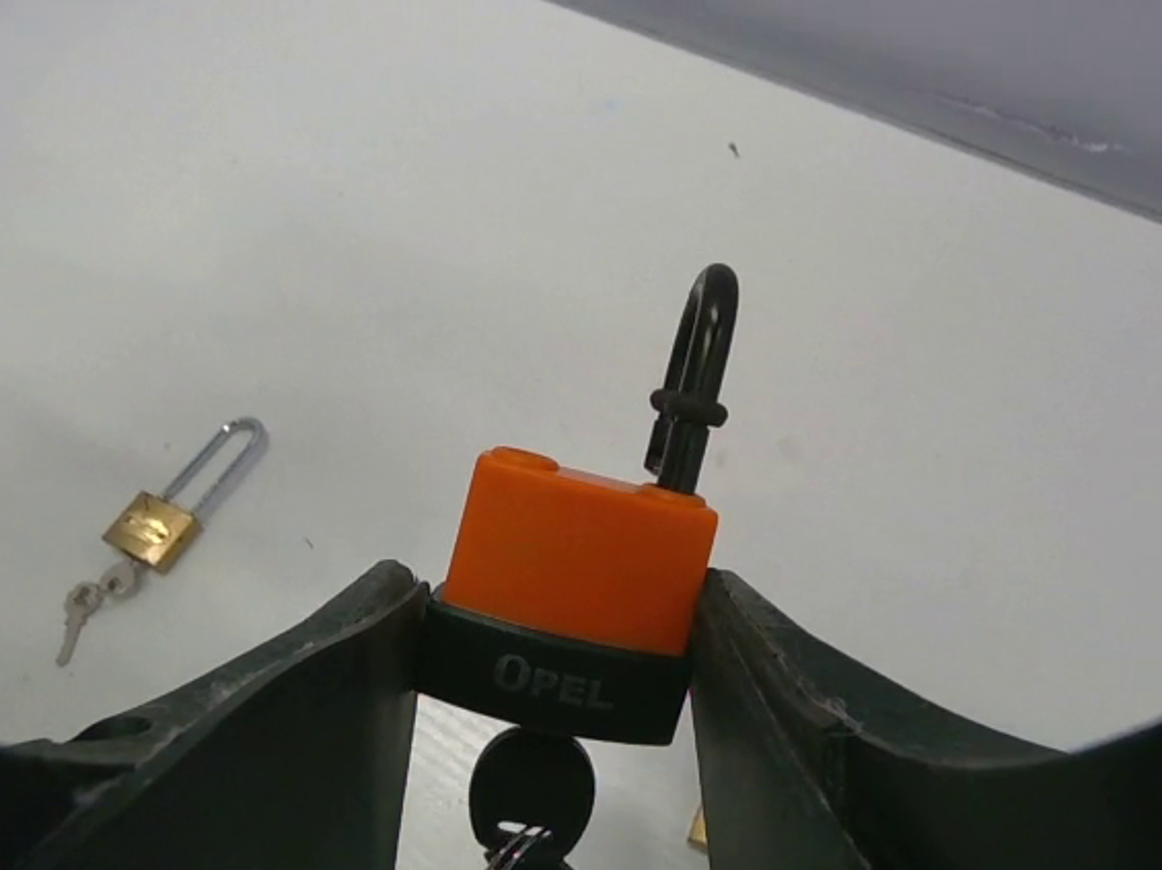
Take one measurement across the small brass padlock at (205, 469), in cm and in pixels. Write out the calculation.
Real size ≈ 8.0 cm
Edges: (132, 556), (249, 418)
Size in pixels = sqrt((249 - 132)^2 + (556 - 418)^2) = 181 px
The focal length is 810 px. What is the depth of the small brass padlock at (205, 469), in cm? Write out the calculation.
Distance = focal length * real size / size in pixels = 810 * 8.0 / 181 = 35.8 cm
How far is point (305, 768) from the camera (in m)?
0.08
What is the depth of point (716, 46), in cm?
52.9
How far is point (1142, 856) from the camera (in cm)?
3.9
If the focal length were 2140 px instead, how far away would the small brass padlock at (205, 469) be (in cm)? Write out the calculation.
Distance = focal length * real size / size in pixels = 2140 * 8.0 / 181 = 94.6 cm
